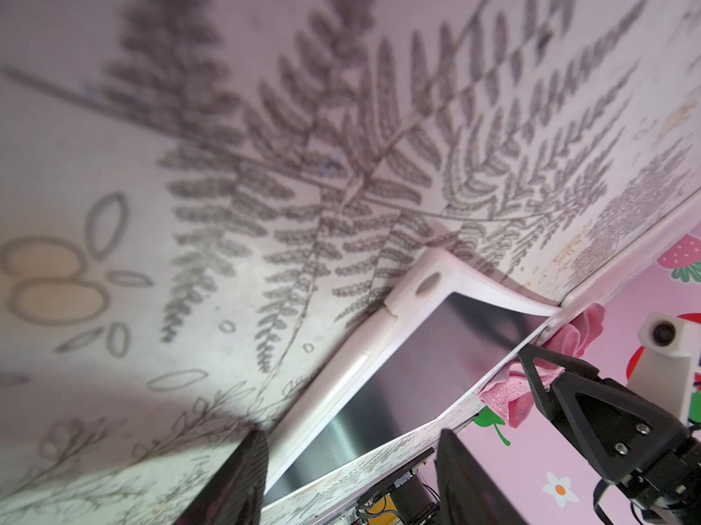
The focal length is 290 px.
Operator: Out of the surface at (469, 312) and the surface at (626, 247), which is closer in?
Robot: The surface at (469, 312)
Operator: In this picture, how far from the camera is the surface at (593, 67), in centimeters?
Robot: 6.1 cm
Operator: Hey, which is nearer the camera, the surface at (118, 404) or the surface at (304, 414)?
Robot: The surface at (118, 404)
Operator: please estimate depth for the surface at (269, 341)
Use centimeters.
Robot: 6.5 cm
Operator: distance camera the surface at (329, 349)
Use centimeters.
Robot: 8.3 cm
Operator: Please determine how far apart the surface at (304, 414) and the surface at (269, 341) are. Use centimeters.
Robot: 4.0 cm
